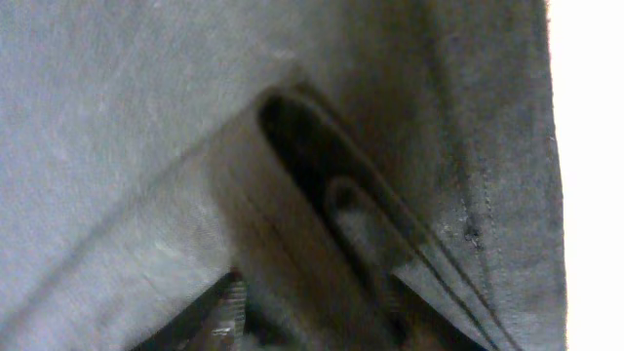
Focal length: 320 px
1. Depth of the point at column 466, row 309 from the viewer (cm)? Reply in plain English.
The distance from the camera to the point at column 466, row 309 is 10.7 cm.
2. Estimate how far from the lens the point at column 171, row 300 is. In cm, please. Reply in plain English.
The point at column 171, row 300 lies at roughly 14.5 cm from the camera.
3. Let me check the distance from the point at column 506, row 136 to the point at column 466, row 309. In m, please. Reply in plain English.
The distance separating the point at column 506, row 136 and the point at column 466, row 309 is roughly 0.065 m.
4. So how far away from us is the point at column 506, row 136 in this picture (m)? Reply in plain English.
Seen from the camera, the point at column 506, row 136 lies at a depth of 0.075 m.
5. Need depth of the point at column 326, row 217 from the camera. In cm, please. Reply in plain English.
In camera coordinates, the point at column 326, row 217 has a depth of 8.9 cm.
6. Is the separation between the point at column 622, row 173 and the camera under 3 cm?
No
